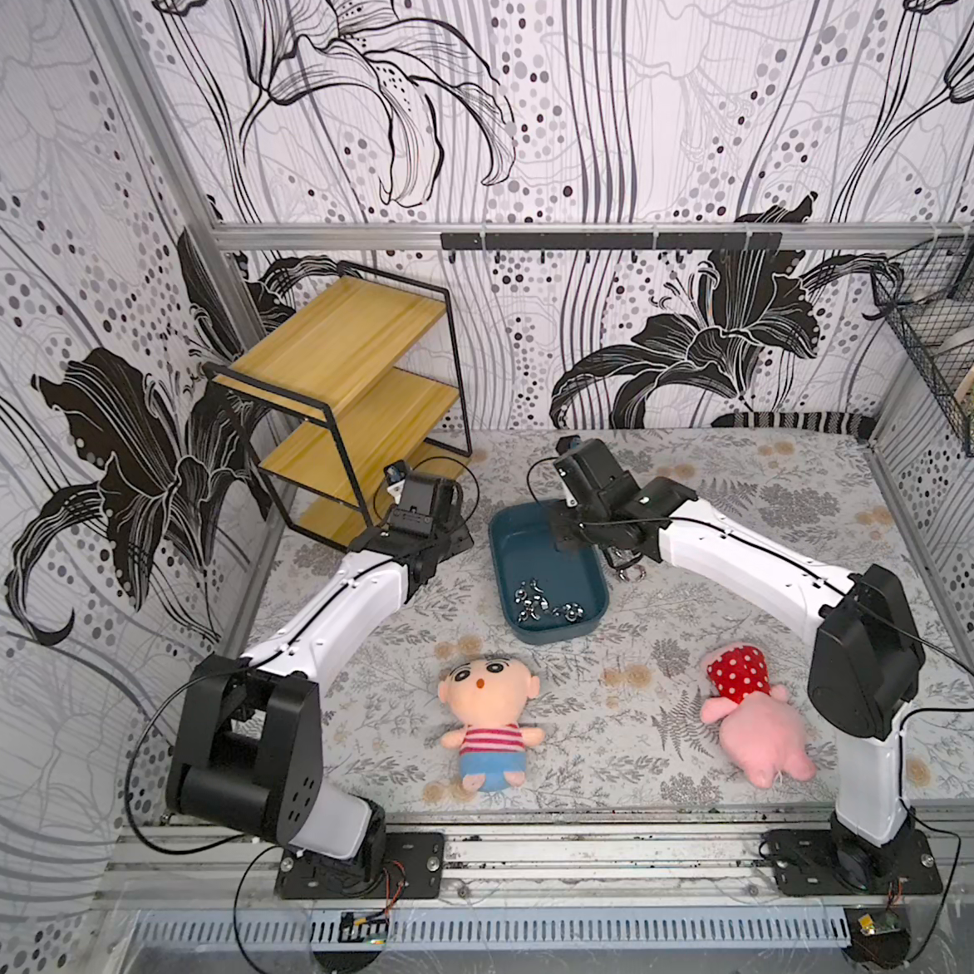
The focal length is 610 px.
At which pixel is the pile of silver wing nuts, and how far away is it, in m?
(531, 604), 0.979 m
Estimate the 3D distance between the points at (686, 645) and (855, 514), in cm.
43.1
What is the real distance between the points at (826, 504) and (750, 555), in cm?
65.0
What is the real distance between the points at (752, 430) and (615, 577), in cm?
46.6
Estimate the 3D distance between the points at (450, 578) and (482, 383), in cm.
39.3
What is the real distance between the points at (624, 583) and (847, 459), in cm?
53.7
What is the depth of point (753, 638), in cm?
95.1
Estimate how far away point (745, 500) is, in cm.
112.6
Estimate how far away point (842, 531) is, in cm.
108.2
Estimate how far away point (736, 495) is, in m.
1.14
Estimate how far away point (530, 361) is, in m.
1.15
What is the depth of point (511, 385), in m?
1.19
